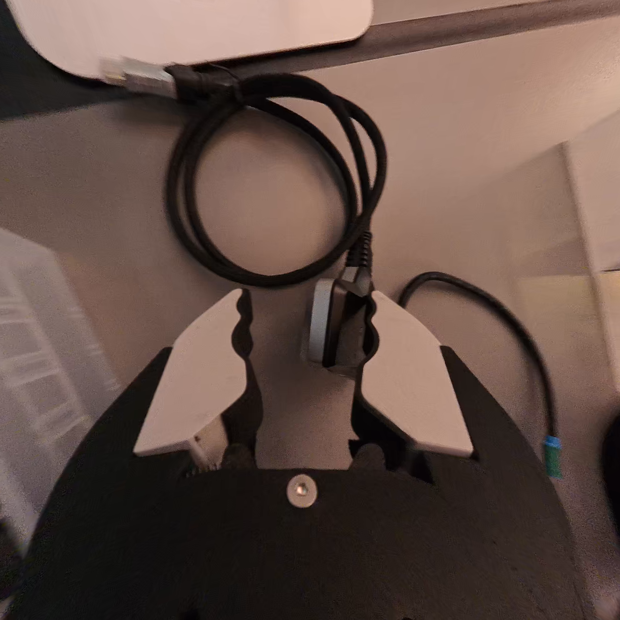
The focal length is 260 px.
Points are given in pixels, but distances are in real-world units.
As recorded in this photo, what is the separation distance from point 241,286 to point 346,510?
15.4cm

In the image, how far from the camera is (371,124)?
0.531 ft

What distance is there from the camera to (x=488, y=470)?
56mm

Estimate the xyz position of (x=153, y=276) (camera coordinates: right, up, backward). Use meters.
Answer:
(-0.100, 0.021, -0.166)

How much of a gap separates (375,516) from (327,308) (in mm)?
77

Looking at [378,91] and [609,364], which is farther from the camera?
[609,364]

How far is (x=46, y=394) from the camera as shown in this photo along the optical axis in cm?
9.9

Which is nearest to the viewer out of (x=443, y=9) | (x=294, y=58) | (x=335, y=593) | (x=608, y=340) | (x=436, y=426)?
(x=335, y=593)

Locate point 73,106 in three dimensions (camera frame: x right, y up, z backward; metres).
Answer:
(-0.140, 0.120, -0.154)

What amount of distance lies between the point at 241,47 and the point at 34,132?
0.136 m

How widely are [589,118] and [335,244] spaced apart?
30.5 cm

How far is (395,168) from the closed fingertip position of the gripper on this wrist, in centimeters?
14.1

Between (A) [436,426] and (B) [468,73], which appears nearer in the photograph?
(A) [436,426]

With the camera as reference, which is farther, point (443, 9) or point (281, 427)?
point (443, 9)

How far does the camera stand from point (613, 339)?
0.860ft

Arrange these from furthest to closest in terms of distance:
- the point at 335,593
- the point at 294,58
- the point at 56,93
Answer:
the point at 294,58, the point at 56,93, the point at 335,593

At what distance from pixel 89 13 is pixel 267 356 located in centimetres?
23.0

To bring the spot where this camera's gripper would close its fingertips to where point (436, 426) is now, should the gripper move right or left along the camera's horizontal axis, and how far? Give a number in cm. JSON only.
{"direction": "right", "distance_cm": 3.2}

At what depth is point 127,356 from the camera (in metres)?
0.164

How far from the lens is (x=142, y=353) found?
16.6 cm

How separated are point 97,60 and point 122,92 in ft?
0.056

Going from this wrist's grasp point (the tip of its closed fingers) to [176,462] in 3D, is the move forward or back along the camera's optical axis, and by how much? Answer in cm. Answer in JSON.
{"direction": "back", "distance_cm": 8.6}

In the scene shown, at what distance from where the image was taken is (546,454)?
22.8 cm

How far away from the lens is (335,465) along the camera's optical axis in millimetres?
199

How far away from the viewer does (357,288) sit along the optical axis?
12.8 centimetres

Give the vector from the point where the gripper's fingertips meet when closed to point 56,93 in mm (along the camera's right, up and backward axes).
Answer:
(-147, 117, -7)

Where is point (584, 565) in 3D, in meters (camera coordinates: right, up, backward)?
(0.278, -0.258, -0.263)
